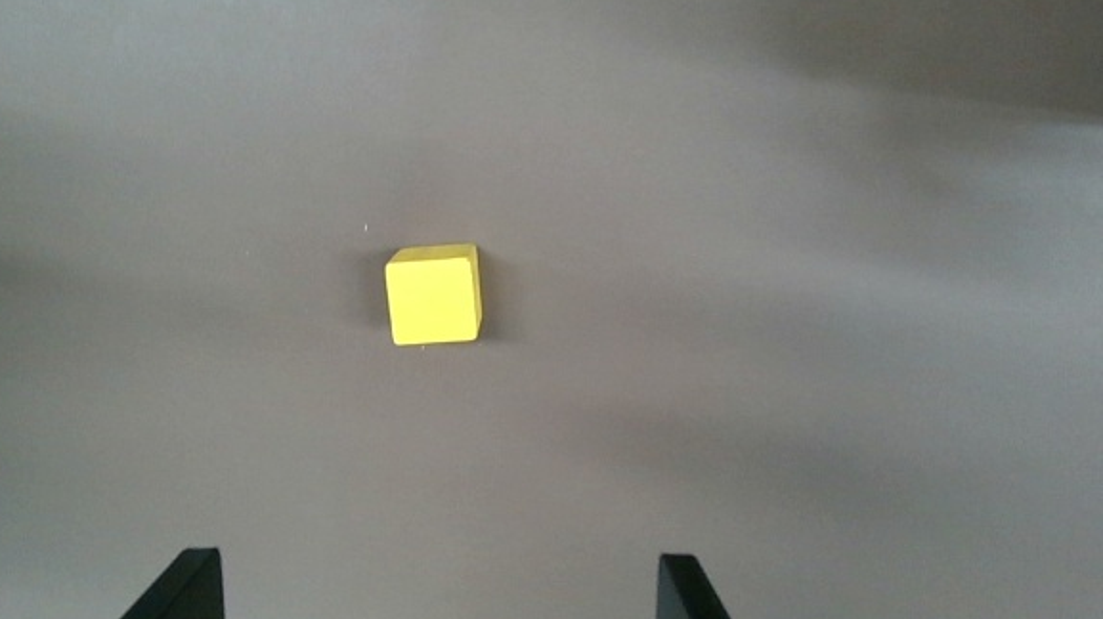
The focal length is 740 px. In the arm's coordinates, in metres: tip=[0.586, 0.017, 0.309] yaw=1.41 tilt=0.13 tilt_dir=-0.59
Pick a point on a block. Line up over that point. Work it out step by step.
Block: pixel (432, 295)
Spot straight below the gripper: (500, 282)
Gap right in the image ≈ -0.036 m
Gap up in the image ≈ 0.003 m
Image right, in the arm's axes = (cos(yaw), sin(yaw)) = (cos(1.41), sin(1.41)) = (0.160, 0.987)
Image up, in the arm's axes = (-sin(yaw), cos(yaw)) = (-0.987, 0.160)
Move = gap right × image right + gap up × image up = -0.036 × (0.160, 0.987) + 0.003 × (-0.987, 0.160) = (-0.009, -0.035) m
Target = tip + move = (0.586, 0.017) + (-0.009, -0.035) = (0.577, -0.018) m
Length of the move = √((-0.009)² + (-0.035)²) = 0.036 m
Already lined up (within 0.02 m)? 0.036 ≥ 0.02, so no
